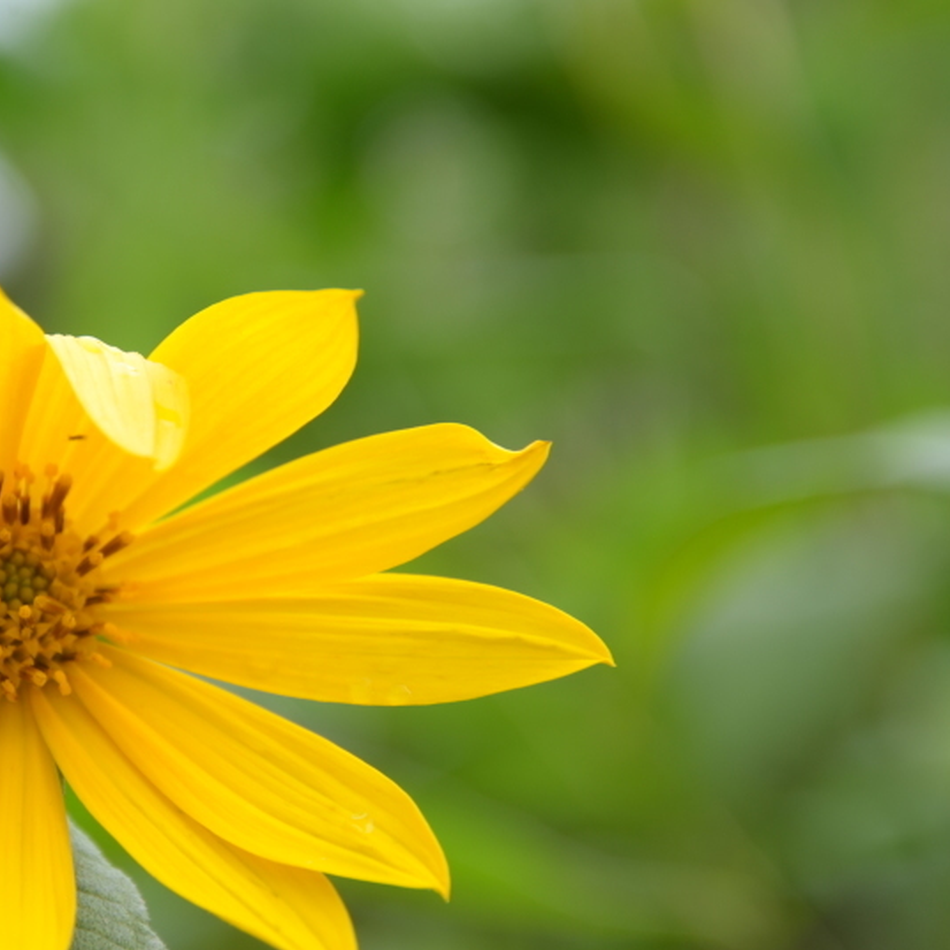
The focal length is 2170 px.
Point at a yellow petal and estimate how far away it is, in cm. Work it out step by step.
Position in the image: (368, 641)
Edges: (122, 635), (604, 648)
Apparent span = sqrt((604 - 122)^2 + (648 - 635)^2) = 482 px
True span: about 3.5 cm
Distance = focal length * true span / apparent span = 2170 * 3.5 / 482 = 15.8 cm
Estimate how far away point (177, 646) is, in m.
0.166
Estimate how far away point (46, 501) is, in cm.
16.4
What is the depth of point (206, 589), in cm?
16.5
